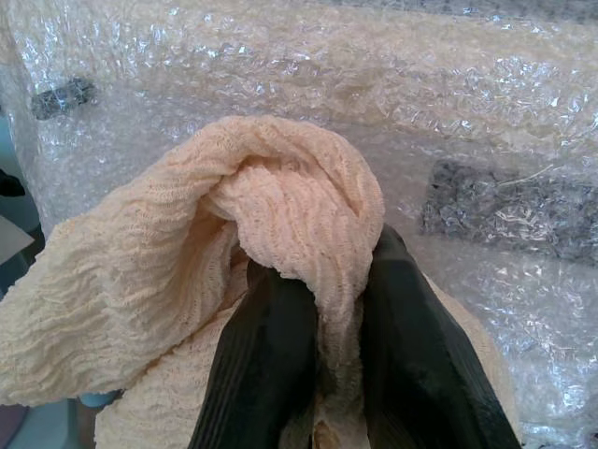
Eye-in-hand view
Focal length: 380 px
Guess how far point (479, 133) is from the lens. Give it in millimeters. Leave out the unit.
169
Please report the distance between the lens and point (417, 217). Give it in millimeters. Leave out the unit.
199
Identify the one closer to the camera: point (144, 335) or point (241, 23).
point (144, 335)
From this vantage point, how far off is point (584, 103), in millimeters? Leave out the unit.
154
Now determine: point (108, 22) or point (206, 269), which is farther from the camera?
point (108, 22)
